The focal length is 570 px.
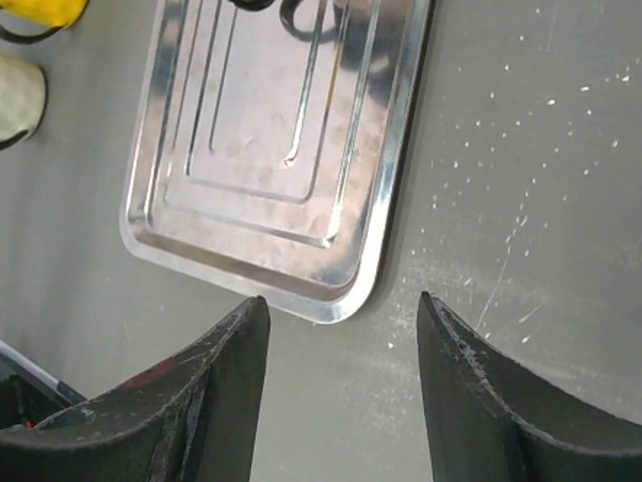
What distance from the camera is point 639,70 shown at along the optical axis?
0.776 feet

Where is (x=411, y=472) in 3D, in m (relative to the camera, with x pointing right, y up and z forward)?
(0.047, -0.120, 0.294)

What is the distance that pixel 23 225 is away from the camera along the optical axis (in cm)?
61.5

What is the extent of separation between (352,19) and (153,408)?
1.017ft

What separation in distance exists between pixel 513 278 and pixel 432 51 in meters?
0.131

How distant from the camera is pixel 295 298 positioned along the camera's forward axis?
13.68 inches

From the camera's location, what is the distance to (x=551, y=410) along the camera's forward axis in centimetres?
7.7

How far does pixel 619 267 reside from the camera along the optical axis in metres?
0.236

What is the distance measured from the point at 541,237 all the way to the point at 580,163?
38mm

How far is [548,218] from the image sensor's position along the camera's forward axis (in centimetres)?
25.8

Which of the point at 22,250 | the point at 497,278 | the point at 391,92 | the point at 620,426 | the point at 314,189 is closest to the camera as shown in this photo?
the point at 620,426

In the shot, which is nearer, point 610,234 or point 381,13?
point 610,234

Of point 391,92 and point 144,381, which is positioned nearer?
point 144,381

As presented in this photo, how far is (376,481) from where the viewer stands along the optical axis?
0.308m

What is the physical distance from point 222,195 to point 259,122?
5.8 centimetres

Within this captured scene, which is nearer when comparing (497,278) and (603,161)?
(603,161)

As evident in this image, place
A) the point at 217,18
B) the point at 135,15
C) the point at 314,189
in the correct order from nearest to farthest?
the point at 314,189 → the point at 217,18 → the point at 135,15

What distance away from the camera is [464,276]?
284 millimetres

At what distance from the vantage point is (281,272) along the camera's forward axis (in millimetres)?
365

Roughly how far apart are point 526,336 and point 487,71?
5.24 inches

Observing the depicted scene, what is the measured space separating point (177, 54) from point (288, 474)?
323 millimetres

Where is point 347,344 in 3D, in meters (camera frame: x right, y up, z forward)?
(0.016, -0.059, 0.327)

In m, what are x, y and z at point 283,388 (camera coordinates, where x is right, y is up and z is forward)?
(-0.022, -0.091, 0.357)
